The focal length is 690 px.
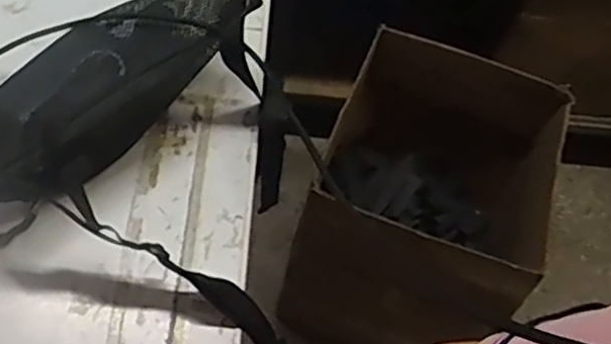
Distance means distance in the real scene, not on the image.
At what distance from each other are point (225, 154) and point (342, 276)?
1.765ft

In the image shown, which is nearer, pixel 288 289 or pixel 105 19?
pixel 105 19

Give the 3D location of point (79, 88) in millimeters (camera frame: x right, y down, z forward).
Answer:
(-182, -67, 539)

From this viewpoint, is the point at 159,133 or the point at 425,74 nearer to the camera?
the point at 159,133

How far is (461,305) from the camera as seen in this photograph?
1.027 meters

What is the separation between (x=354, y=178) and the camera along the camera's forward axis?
4.340 feet

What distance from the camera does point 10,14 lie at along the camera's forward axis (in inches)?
26.60

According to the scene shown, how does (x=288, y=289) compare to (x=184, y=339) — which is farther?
(x=288, y=289)

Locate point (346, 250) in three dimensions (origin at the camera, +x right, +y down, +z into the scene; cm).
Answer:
(5.9, 11.5, 104.9)

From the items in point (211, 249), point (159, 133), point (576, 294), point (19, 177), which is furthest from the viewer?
point (576, 294)

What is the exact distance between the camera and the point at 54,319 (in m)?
0.511

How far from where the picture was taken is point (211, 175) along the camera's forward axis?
607 millimetres

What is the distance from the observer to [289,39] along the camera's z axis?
1428mm

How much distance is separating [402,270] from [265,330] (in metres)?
0.509

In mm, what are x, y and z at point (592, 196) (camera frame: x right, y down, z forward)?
(622, 51, 1599)

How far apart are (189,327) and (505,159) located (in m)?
0.898

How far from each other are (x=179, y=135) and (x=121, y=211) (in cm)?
9.3

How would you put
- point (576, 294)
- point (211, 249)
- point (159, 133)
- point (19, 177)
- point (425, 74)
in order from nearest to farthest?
point (19, 177) → point (211, 249) → point (159, 133) → point (425, 74) → point (576, 294)

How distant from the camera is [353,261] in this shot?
106.6cm

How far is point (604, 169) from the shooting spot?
162.3cm

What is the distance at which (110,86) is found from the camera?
557 millimetres

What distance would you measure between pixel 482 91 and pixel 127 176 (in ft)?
2.585

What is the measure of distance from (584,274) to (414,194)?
424 mm
